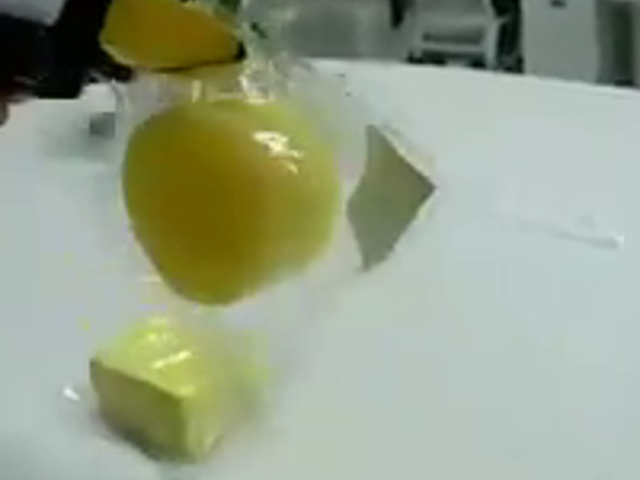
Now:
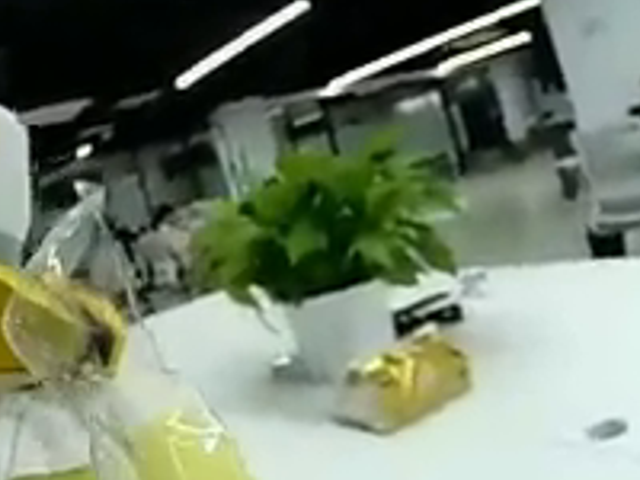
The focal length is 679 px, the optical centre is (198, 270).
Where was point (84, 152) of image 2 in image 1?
out of view
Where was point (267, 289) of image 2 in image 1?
hidden
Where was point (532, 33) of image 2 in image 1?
out of view
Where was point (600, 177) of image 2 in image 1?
[428, 5]
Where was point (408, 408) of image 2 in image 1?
hidden
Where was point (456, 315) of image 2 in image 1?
hidden
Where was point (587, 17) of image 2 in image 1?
out of view
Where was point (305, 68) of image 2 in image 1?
out of view
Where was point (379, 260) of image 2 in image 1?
hidden
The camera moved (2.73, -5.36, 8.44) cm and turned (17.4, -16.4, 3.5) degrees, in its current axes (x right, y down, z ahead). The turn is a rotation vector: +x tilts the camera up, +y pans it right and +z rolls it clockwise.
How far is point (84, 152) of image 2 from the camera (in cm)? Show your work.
Match in image 1: out of view, so can't triangulate
Depth ~ 531.4 cm
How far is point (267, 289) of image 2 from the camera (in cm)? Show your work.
Match in image 1: hidden, so can't triangulate
Depth ~ 90.7 cm
